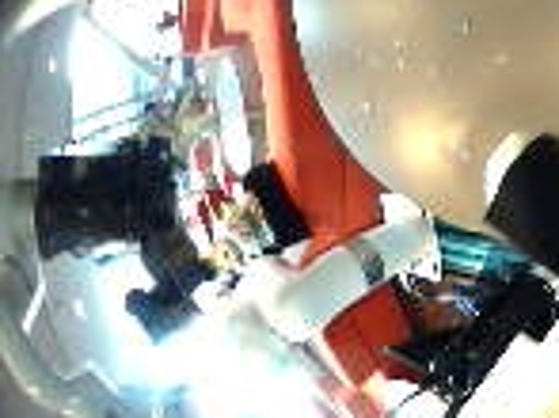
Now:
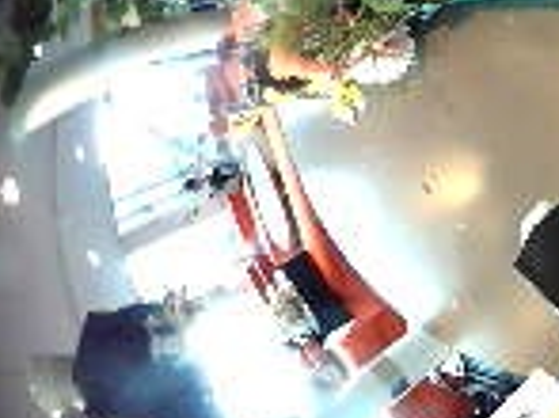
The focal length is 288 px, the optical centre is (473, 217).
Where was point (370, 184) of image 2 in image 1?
[398, 30]
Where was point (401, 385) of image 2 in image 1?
[377, 269]
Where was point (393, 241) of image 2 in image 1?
[407, 91]
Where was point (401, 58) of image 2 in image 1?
out of view
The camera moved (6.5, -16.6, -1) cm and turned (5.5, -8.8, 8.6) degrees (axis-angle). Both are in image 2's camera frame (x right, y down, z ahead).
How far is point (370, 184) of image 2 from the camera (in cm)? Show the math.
Match in image 1: (398, 30)
Lens distortion: too large to triangulate
Depth by eye ≈ 40.3 cm
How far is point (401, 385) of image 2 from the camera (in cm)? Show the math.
Match in image 1: (377, 269)
Lens distortion: too large to triangulate
Depth by eye ≈ 48.8 cm
